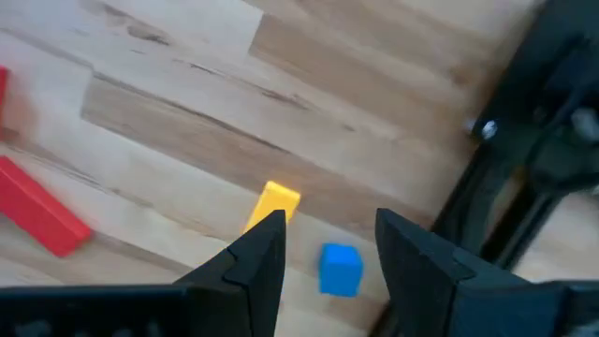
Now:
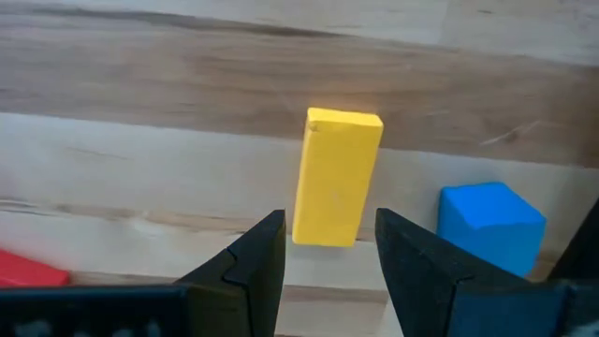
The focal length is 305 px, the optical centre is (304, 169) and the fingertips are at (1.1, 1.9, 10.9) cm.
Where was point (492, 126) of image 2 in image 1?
[353, 216]
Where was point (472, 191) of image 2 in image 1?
[338, 248]
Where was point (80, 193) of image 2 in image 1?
[130, 185]
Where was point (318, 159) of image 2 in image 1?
[264, 207]
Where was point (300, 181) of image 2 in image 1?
[252, 214]
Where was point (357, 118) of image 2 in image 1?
[288, 192]
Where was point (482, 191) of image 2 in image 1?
[343, 249]
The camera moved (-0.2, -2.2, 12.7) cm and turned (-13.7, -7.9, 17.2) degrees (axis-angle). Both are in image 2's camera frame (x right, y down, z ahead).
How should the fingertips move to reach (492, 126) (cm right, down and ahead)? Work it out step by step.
Same point in image 1: (353, 216)
Lens distortion: small
Corrected for the turn = (353, 216) rotated by (13.7, 7.9, -17.2) degrees = (398, 120)
Disparity in x = 398 - 492 = -94 px
Pixels from centre = 398 - 304 = 94 px
Depth = (focal length * move right - pixels from centre * move ahead) / disparity = (305 * (-0.2) - 94 * 12.7) / (-94) = (-61 - 1193.8) / (-94) = -1254.8 / (-94) = 13.3 cm
Right of the camera = (x - centre x) * depth / focal length = (492 - 304) * 13.3 / 305 = 8.2 cm
Down from the camera = (y - centre y) * depth / focal length = (126 - 169) * 13.3 / 305 = -1.9 cm
Offset = (right, down, depth) - fingertips = (8.2, -1.9, 13.3) - (1.1, 1.9, 10.9) = (7.1, -3.8, 2.4) cm
If I closed now, would that point be between the fingertips? no
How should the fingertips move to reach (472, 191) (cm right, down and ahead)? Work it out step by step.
Same point in image 1: (338, 248)
Lens distortion: small
Corrected for the turn = (338, 248) rotated by (13.7, 7.9, -17.2) degrees = (391, 156)
Disparity in x = 391 - 472 = -81 px
Pixels from centre = 391 - 304 = 87 px
Depth = (focal length * move right - pixels from centre * move ahead) / disparity = (305 * (-0.2) - 87 * 12.7) / (-81) = (-61 - 1104.9) / (-81) = -1165.9 / (-81) = 14.4 cm
Right of the camera = (x - centre x) * depth / focal length = (472 - 304) * 14.4 / 305 = 7.9 cm
Down from the camera = (y - centre y) * depth / focal length = (191 - 169) * 14.4 / 305 = 1.0 cm
Offset = (right, down, depth) - fingertips = (7.9, 1.0, 14.4) - (1.1, 1.9, 10.9) = (6.8, -0.9, 3.5) cm
If I closed now, would that point be between the fingertips? no
